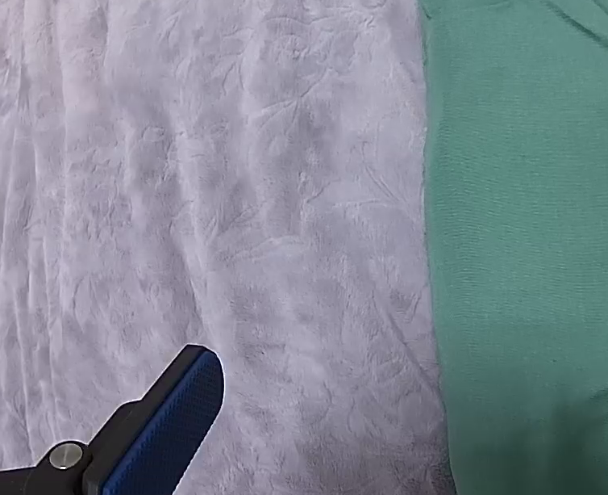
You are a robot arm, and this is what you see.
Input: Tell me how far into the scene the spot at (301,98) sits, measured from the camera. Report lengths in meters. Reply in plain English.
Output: The camera sees the spot at (301,98) at a depth of 0.279 meters.
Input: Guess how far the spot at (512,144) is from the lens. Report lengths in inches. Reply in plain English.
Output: The camera is separated from the spot at (512,144) by 7.5 inches.
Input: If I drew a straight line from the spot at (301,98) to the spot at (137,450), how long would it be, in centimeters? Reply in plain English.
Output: A string stretched from the spot at (301,98) to the spot at (137,450) would measure 23.5 centimeters.
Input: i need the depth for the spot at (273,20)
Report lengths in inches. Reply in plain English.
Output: The spot at (273,20) appears at a camera distance of 11.9 inches.
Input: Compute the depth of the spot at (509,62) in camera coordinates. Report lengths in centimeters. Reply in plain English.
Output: The camera sees the spot at (509,62) at a depth of 19.3 centimeters.
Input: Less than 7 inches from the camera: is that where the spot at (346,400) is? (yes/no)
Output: no
